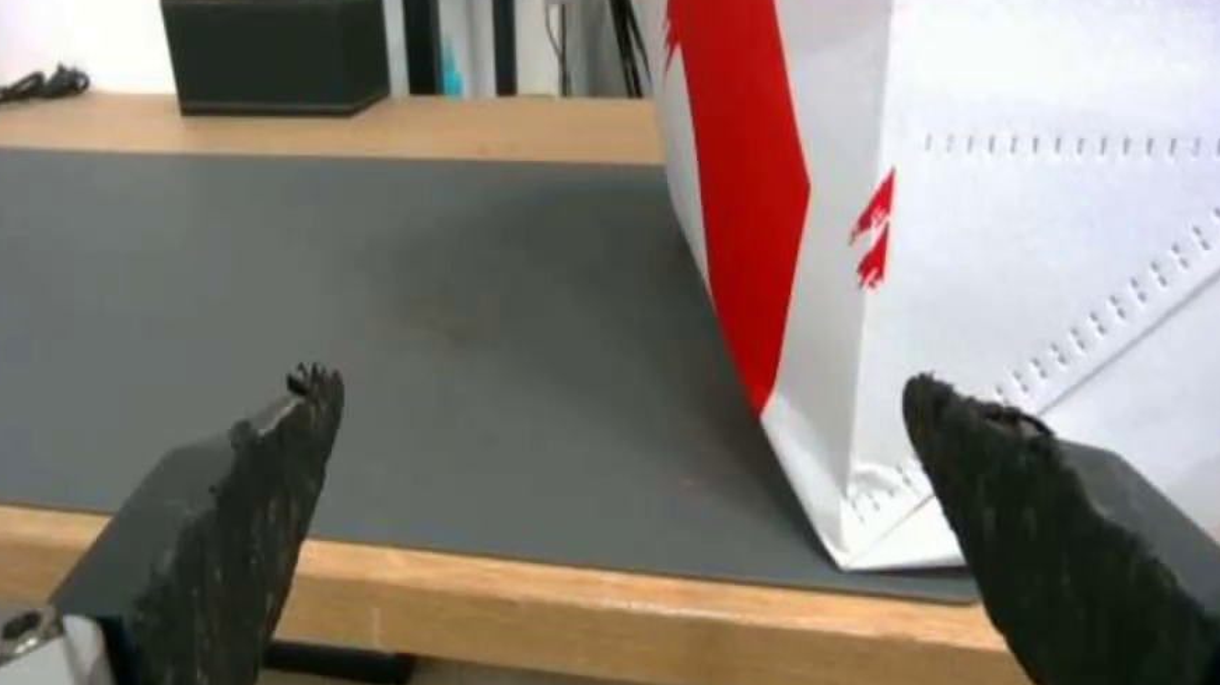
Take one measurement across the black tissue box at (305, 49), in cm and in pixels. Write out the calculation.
Real span ≈ 22.9 cm
Opposite edges: (169, 49), (386, 49)
Apparent span = 386 − 169 = 217 px
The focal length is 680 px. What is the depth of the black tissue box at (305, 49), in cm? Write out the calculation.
Distance = focal length × real span / apparent span = 680 × 22.9 / 217 = 71.8 cm
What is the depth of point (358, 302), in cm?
37.7
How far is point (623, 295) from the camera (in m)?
0.383
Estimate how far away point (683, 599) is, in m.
0.226
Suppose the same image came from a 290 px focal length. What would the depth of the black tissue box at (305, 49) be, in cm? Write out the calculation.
Distance = focal length × real span / apparent span = 290 × 22.9 / 217 = 30.6 cm
